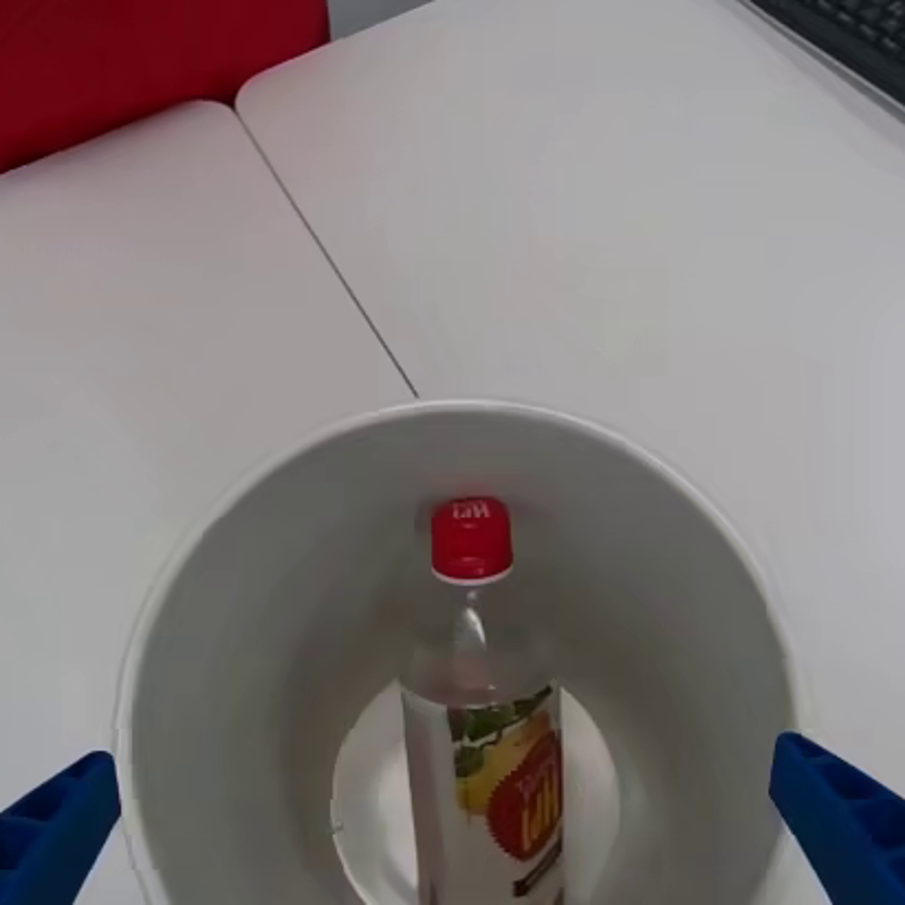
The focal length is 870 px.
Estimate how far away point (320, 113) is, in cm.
68.5
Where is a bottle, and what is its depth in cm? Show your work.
Position in the image: (483, 749)
Edges: (405, 731), (558, 721)
Size in pixels = sqrt((558 - 405)^2 + (731 - 721)^2) = 153 px
Actual size ≈ 6.3 cm
Depth = focal length * actual size / size in pixels = 870 * 6.3 / 153 = 35.8 cm
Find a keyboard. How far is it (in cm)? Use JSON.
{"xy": [895, 1], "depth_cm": 68.1}
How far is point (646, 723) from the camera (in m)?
0.408
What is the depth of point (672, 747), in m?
0.377
